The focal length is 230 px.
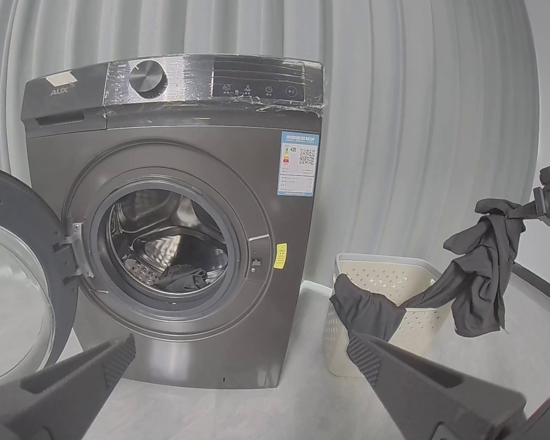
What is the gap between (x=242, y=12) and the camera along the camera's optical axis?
72.1 centimetres

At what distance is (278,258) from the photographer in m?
0.455

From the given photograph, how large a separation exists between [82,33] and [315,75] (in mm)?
1029

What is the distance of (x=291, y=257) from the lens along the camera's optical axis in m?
0.460

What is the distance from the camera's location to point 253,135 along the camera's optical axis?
1.217 ft

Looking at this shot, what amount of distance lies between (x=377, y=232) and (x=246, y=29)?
1.080m

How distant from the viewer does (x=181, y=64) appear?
314 millimetres

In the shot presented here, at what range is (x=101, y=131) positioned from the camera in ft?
1.043

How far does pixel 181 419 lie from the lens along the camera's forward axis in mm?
469

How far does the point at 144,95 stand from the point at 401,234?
127.2 centimetres

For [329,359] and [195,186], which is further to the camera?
[329,359]

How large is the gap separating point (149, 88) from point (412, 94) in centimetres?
115.9

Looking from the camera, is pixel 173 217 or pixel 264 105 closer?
pixel 264 105

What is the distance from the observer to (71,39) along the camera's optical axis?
54.9 centimetres

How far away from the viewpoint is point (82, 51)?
1.982ft

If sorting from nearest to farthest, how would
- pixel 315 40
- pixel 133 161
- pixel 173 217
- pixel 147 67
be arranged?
pixel 147 67 → pixel 133 161 → pixel 173 217 → pixel 315 40

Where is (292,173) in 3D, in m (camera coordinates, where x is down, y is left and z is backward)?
(-0.082, -0.031, -0.404)

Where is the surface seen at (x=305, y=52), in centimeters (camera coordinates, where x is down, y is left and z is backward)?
(-67.4, -14.4, -81.0)

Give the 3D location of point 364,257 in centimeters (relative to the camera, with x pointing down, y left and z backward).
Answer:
(13.4, -32.4, -80.9)

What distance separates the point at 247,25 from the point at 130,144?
76.6cm

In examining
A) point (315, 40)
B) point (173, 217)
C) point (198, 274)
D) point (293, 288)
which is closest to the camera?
point (293, 288)

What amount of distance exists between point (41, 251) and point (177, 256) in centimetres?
46.3

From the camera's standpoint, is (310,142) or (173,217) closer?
(310,142)
